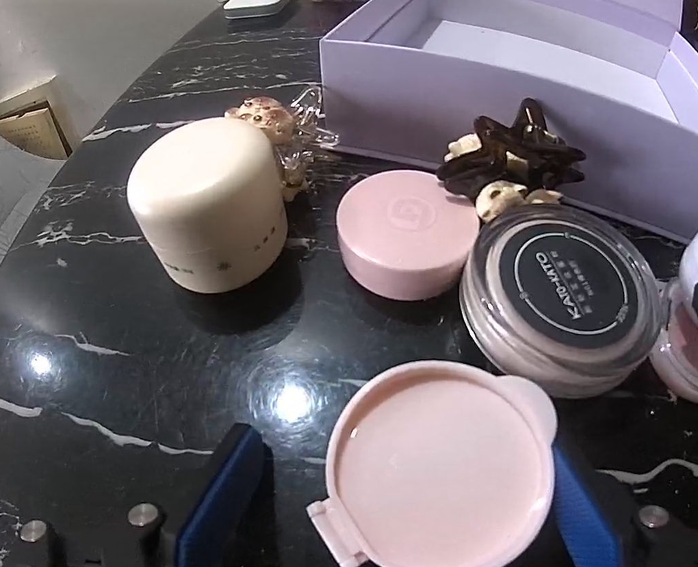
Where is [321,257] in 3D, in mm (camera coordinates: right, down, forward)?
(-11, -10, 163)

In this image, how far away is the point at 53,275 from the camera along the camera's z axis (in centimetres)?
17.1

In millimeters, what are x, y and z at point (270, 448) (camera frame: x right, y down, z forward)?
(-25, 50, 121)

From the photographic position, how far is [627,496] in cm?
6.8

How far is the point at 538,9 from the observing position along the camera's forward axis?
0.895 ft

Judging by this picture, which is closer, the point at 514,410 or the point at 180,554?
the point at 180,554

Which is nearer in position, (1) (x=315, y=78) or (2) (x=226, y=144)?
(2) (x=226, y=144)

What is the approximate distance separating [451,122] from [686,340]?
5.17 inches

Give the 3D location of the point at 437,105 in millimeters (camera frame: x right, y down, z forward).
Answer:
(35, -75, 163)

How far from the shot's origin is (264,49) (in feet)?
0.963

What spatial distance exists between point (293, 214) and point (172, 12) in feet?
1.929

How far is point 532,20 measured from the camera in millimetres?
283

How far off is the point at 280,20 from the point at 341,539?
40.6 centimetres

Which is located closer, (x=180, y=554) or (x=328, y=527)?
(x=180, y=554)

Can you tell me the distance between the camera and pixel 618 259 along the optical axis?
0.387 ft

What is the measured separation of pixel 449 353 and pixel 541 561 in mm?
75

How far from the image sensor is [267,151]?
0.443 feet

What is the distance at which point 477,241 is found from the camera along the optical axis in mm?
125

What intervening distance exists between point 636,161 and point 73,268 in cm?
25.9

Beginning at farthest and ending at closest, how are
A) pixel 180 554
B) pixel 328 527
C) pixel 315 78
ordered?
pixel 315 78
pixel 328 527
pixel 180 554

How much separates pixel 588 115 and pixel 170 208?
6.13 inches

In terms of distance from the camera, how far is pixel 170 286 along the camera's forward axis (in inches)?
6.30

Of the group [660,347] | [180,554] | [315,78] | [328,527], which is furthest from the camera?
[315,78]
